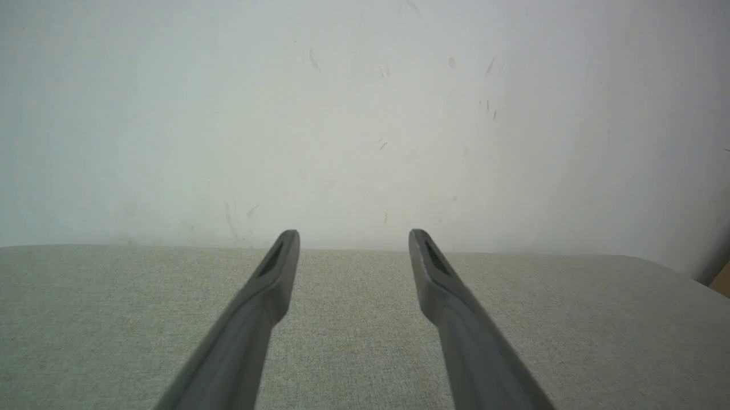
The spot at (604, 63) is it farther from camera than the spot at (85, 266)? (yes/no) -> Yes.
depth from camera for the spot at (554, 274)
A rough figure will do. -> It's roughly 38 cm from the lens.
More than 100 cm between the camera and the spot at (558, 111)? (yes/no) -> No.
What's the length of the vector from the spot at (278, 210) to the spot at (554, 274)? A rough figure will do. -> Looks like 41 cm.
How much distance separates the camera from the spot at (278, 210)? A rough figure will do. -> Roughly 47 cm.
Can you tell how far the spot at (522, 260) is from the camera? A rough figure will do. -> It's 40 cm away.
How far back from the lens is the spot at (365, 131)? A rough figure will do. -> Somewhere near 44 cm.
